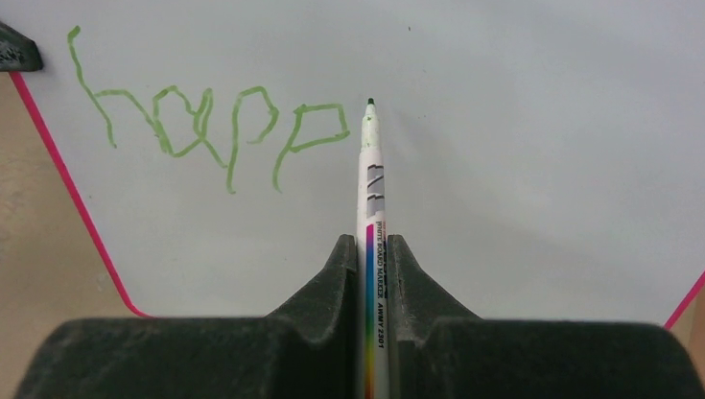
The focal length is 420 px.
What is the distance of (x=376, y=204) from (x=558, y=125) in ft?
0.426

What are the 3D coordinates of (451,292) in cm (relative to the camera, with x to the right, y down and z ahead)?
(7.1, 6.6, 29.5)

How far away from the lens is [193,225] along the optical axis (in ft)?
0.924

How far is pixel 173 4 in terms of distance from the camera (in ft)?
0.649

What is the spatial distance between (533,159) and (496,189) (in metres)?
0.027

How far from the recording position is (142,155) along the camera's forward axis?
0.252 metres

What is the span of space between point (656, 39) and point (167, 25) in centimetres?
23.0

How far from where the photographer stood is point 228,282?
1.022ft

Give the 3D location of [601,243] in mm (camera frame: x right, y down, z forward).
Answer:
(159, 28, 255)

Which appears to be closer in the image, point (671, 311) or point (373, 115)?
point (373, 115)

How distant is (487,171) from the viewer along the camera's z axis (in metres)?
0.234

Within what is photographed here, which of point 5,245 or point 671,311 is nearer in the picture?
point 671,311

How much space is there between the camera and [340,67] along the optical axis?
8.16 inches

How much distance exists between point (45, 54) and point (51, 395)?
24.4 centimetres

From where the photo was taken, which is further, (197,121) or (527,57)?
(197,121)

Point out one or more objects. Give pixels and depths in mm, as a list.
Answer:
- pen [370,184]: 147 mm

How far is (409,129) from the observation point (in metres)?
0.224

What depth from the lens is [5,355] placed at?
1.226ft
